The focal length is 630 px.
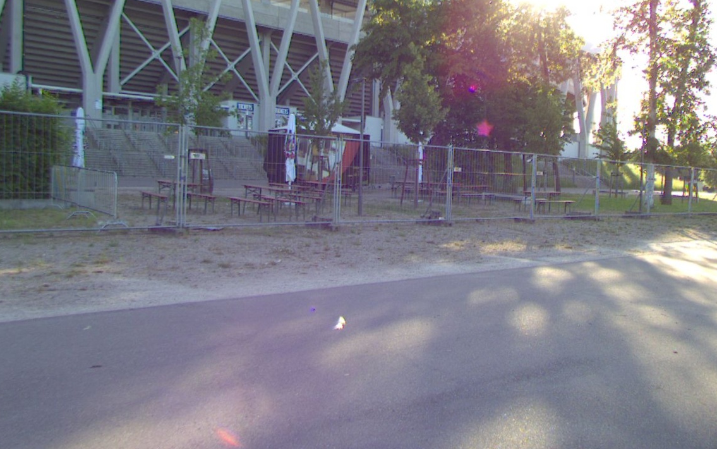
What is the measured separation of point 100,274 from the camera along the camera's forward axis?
7.48 m

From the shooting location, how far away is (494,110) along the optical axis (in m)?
32.6

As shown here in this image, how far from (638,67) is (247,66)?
50.8m

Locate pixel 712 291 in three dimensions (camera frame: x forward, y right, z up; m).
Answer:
(7.95, 4.60, -0.84)

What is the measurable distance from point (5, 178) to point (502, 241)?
11.7m

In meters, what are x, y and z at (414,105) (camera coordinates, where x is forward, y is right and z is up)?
(21.48, 1.94, 3.96)

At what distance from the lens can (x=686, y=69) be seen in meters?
32.6

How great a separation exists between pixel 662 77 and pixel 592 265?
30351 mm

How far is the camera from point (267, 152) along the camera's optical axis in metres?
31.8

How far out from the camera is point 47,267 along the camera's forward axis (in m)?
7.78

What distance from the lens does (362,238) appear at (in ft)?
40.0

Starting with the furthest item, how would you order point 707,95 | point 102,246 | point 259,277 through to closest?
1. point 707,95
2. point 102,246
3. point 259,277

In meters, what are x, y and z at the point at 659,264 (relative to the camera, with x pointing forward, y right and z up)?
(10.43, 5.12, -0.65)

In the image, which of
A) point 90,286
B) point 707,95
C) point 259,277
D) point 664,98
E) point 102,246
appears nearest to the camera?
point 90,286

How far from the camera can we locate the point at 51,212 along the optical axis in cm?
1406

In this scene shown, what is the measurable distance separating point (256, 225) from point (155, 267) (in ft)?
19.1

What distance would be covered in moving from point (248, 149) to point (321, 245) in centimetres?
4398

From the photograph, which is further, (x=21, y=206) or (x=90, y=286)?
(x=21, y=206)

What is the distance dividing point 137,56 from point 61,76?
7.90 m

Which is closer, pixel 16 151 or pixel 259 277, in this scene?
pixel 259 277

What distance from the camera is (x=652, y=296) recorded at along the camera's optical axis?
293 inches

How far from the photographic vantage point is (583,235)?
47.4ft

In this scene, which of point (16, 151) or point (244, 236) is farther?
point (16, 151)
